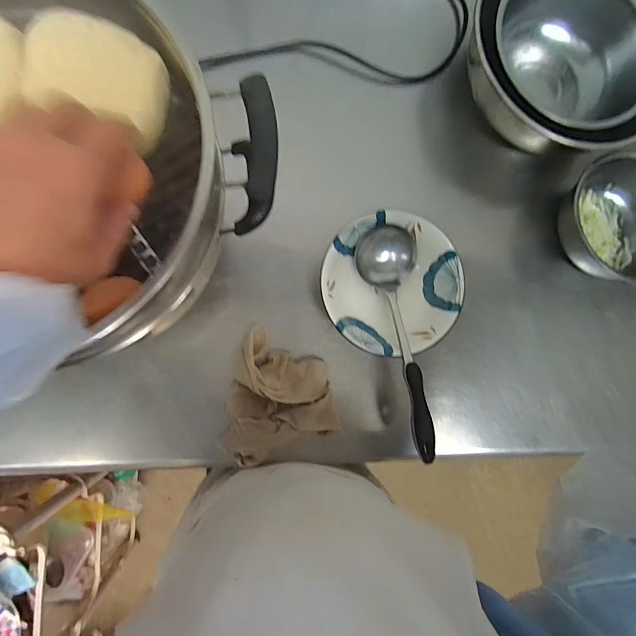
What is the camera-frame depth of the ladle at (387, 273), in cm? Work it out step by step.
Edges: (399, 226), (423, 462)
True size parallel to the image plane ~ 33.8 cm
Size in the image = sqrt((423 - 399)**2 + (462 - 226)**2) = 237 px
Focal length ~ 370 px
Distance = focal length * true size / size in the image = 370 * 33.8 / 237 = 52.8 cm
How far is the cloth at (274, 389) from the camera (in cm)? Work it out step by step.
Edges: (255, 327), (255, 466)
True size parallel to the image plane ~ 19.6 cm
Size in the image = 466 - 327 = 139 px
Distance = focal length * true size / size in the image = 370 * 19.6 / 139 = 52.2 cm
